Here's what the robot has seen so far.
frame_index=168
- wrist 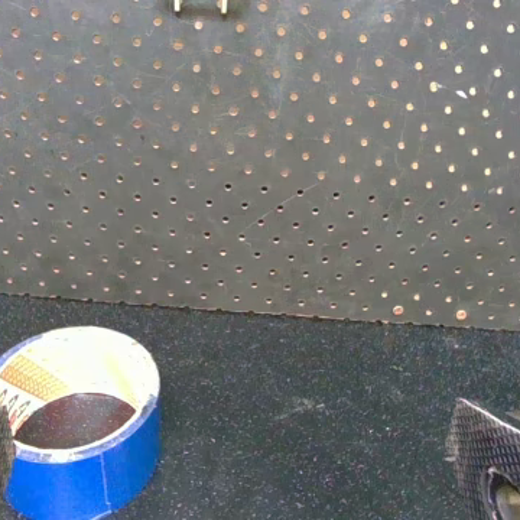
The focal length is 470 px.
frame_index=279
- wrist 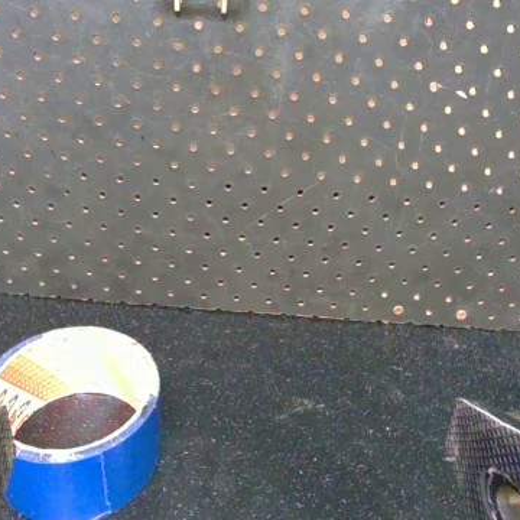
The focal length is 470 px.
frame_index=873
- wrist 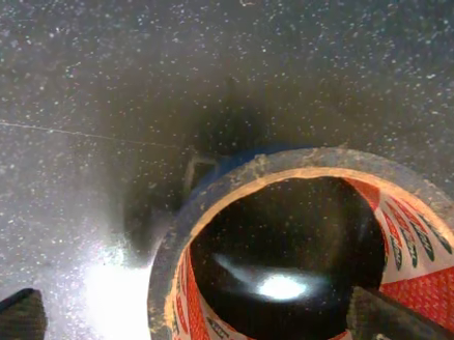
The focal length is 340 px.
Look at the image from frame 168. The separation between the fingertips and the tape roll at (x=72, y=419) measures 8.4 inches.
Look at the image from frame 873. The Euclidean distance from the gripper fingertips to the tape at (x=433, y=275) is 2.6 inches.
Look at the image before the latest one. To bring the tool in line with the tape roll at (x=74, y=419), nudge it left.
